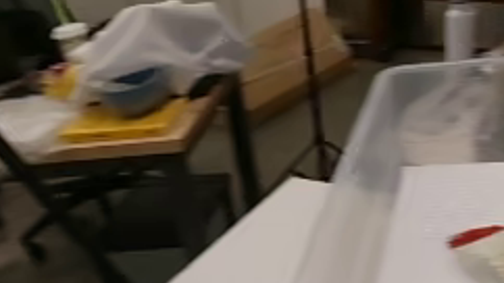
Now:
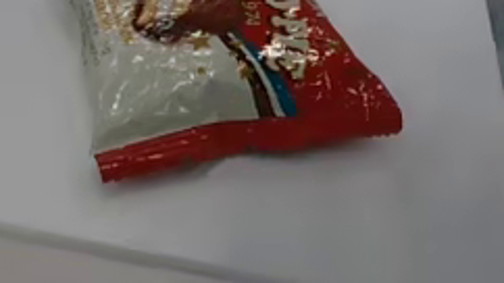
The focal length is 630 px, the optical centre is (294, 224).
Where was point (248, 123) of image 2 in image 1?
out of view
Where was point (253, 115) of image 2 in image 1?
out of view
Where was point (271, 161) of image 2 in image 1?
out of view
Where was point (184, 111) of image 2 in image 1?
out of view
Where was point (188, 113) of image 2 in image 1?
out of view
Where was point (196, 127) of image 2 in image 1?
out of view
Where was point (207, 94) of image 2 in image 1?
out of view
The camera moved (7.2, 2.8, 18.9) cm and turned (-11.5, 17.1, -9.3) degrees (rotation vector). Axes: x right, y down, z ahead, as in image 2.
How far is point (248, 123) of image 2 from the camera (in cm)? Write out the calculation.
Same point in image 1: out of view, so can't triangulate
Depth ≈ 18.6 cm
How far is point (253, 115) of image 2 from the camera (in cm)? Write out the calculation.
Same point in image 1: out of view, so can't triangulate
Depth ≈ 18.5 cm
